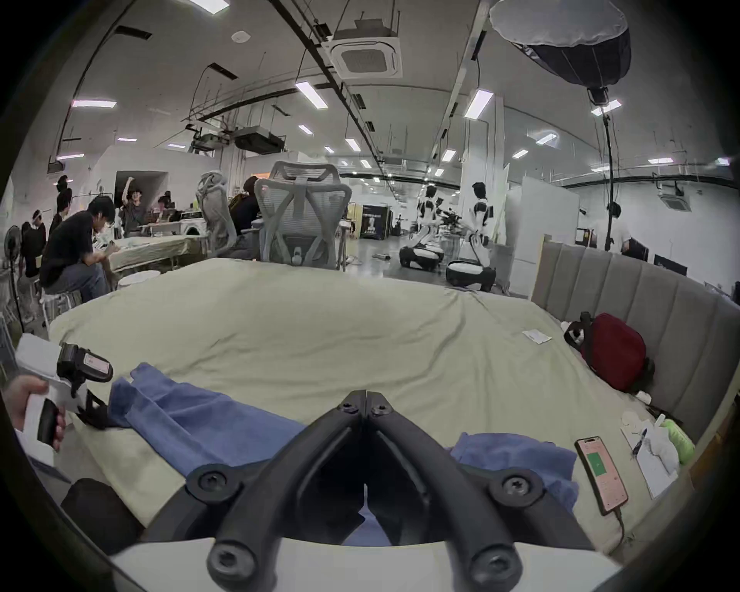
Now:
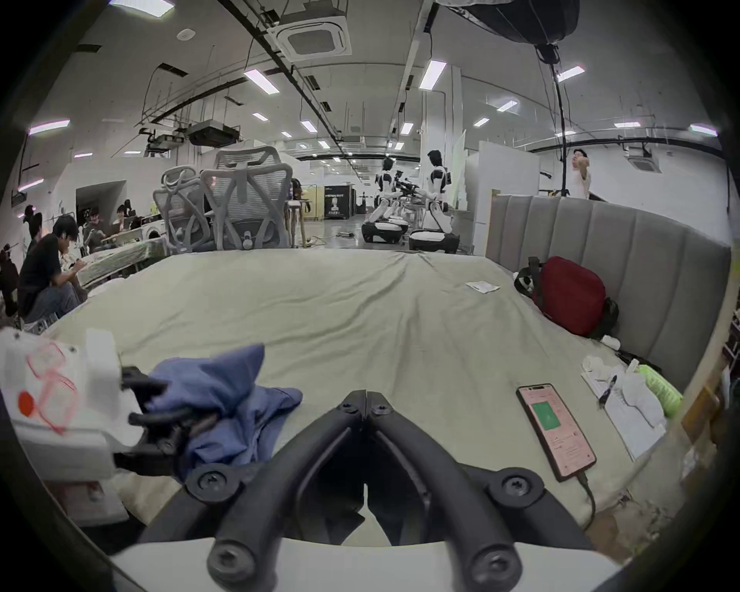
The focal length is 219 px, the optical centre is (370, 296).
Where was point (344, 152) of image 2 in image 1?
[384, 173]
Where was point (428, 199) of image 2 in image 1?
[469, 231]
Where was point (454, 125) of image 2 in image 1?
[495, 156]
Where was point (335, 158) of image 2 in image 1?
[375, 178]
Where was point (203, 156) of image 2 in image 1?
[246, 160]
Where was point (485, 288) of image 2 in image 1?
[539, 338]
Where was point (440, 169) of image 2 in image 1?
[483, 202]
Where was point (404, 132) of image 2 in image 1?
[445, 159]
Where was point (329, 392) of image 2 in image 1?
hidden
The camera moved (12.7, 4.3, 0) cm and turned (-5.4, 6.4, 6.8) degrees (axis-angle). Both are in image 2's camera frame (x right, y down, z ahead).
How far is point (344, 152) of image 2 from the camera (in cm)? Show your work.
Match in image 1: (384, 173)
Lens distortion: too large to triangulate
Depth by eye ~ 669.3 cm
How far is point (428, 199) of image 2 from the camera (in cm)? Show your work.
Match in image 1: (469, 231)
Lens distortion: too large to triangulate
Depth by eye ~ 271.7 cm
